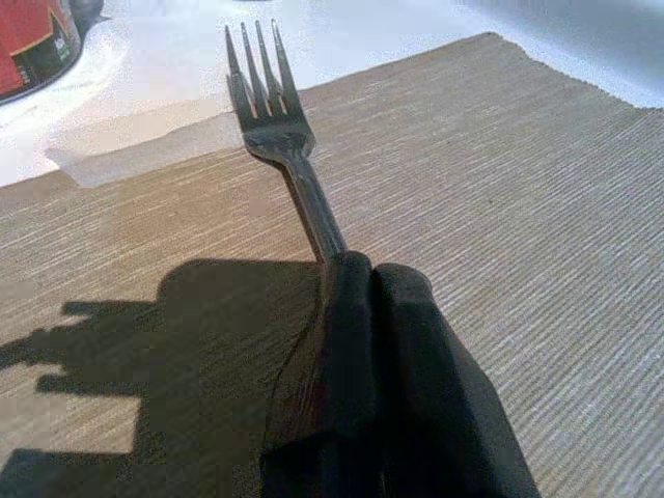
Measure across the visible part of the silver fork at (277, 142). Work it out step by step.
Real size ~ 2.5 cm
Edge pixels: (249, 152), (311, 131)
Size in the image = sqrt((311 - 249)**2 + (152 - 131)**2) = 65 px
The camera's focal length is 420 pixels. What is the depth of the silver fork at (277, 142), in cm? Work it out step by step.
Depth = focal length * real size / size in the image = 420 * 2.5 / 65 = 16.2 cm
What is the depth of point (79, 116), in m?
0.168
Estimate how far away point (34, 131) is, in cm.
16.2
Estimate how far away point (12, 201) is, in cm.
13.4
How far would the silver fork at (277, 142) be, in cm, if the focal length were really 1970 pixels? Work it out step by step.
Depth = focal length * real size / size in the image = 1970 * 2.5 / 65 = 75.8 cm
